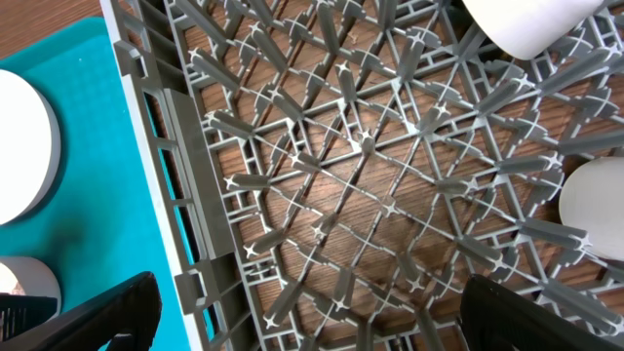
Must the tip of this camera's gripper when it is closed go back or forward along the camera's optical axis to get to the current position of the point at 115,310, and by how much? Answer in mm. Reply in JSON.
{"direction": "back", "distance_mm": 20}

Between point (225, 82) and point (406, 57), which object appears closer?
point (406, 57)

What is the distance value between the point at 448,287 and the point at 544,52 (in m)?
0.218

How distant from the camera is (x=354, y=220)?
30.5 cm

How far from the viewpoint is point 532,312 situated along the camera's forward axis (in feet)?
0.224

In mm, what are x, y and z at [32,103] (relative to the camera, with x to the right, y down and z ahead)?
(-330, -84, 373)

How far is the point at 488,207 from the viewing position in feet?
0.861

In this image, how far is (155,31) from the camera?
0.303 meters

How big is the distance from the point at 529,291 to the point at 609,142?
132mm

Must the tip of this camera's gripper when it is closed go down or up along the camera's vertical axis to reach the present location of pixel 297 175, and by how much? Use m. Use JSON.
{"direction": "up", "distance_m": 0.034}

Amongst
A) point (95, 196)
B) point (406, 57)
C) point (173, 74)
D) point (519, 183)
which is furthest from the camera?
point (95, 196)

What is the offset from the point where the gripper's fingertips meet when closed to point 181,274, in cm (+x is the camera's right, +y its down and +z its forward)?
(-9.4, 3.9, 13.8)

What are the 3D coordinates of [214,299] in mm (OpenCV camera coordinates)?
(-78, 103, 258)

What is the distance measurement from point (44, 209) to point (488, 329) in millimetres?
469

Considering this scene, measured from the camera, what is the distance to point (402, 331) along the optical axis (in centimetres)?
28.4

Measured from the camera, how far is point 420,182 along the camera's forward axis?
0.293 m

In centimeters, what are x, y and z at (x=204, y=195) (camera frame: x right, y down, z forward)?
(-9.6, 1.9, 29.0)

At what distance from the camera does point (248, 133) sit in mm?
300

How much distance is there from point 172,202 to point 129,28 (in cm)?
15.5

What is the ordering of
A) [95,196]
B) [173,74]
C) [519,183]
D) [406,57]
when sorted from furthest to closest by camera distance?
[95,196] → [173,74] → [519,183] → [406,57]

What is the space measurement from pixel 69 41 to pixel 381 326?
468 mm

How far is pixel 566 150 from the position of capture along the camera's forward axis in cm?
25.6

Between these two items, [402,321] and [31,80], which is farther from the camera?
[31,80]

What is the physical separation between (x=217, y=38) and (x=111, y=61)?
0.147m

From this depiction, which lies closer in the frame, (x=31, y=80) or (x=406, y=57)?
(x=406, y=57)

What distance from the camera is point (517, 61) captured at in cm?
27.6

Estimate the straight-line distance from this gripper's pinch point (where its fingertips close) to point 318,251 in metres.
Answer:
0.219
